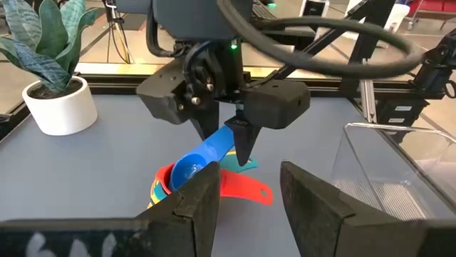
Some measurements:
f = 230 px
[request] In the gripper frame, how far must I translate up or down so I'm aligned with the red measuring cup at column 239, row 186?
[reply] Down 0.096 m.
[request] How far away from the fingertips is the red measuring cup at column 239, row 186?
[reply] Approximately 0.162 m.
